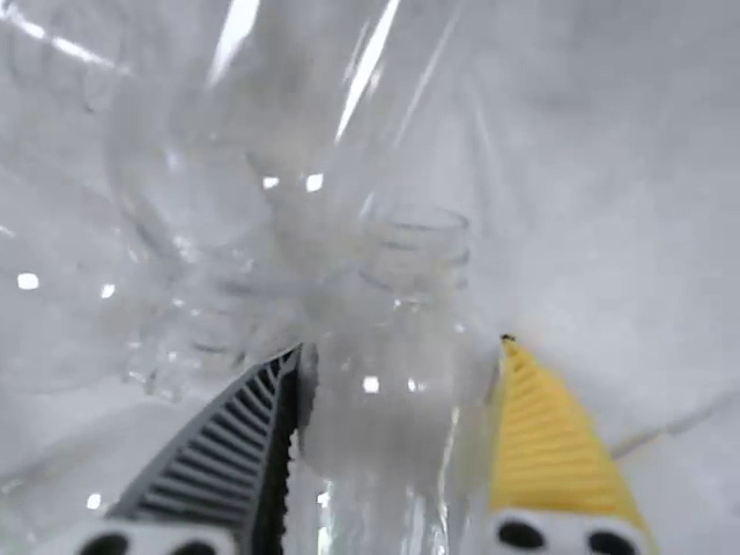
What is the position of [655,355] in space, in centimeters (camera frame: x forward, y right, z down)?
(12.1, 6.5, 1.8)

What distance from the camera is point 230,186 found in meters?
0.125

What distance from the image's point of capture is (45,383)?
0.156 m

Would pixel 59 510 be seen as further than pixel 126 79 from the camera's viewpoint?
Yes

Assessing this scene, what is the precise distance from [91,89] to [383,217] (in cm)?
7.4

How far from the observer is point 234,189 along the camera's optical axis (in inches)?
4.91

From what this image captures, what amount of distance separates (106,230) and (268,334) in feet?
0.162

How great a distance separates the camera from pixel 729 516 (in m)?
0.132

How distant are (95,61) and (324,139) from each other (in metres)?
0.055

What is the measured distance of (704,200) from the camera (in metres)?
0.106

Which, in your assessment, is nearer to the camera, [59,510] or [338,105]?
[338,105]

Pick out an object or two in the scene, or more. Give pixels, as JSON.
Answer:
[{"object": "clear bottle", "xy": [411, 259]}]

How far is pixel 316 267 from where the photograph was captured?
13.0cm

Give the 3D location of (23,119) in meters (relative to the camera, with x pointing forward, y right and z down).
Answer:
(0.127, -0.085, -0.039)

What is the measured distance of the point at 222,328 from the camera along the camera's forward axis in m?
0.138

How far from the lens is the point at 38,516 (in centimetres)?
18.1

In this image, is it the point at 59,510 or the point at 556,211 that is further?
the point at 59,510
